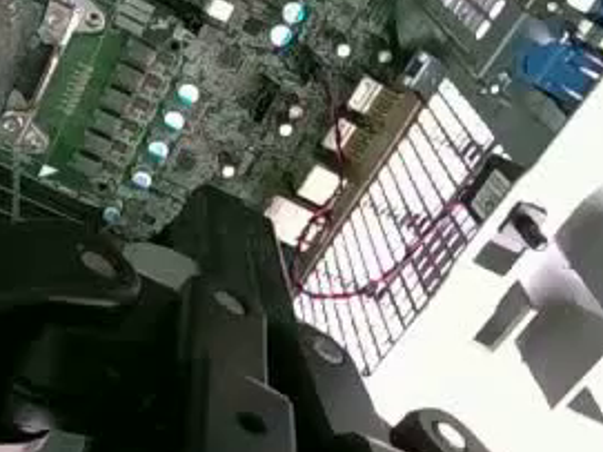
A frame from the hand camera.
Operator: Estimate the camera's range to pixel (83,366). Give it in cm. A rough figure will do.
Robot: 11 centimetres
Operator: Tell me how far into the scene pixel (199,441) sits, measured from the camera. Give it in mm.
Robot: 85 millimetres
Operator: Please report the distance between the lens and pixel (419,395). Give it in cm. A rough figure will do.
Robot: 24 centimetres
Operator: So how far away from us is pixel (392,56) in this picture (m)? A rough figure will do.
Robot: 0.35 metres
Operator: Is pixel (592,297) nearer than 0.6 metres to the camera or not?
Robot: yes
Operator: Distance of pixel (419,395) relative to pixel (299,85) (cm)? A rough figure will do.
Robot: 16 centimetres
